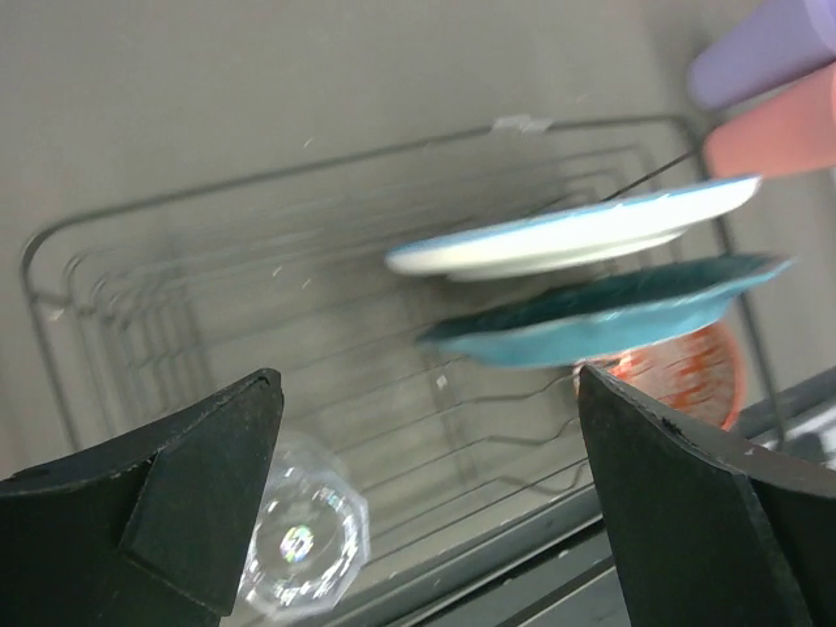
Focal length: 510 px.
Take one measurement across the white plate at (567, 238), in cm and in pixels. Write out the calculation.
Actual size ≈ 16.5 cm
Opposite edges: (397, 272), (741, 203)
Size in pixels = √((741 - 397)² + (272 - 203)²) = 351 px
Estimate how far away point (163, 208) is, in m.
0.327
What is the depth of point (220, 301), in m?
0.333
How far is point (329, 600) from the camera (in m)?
0.228
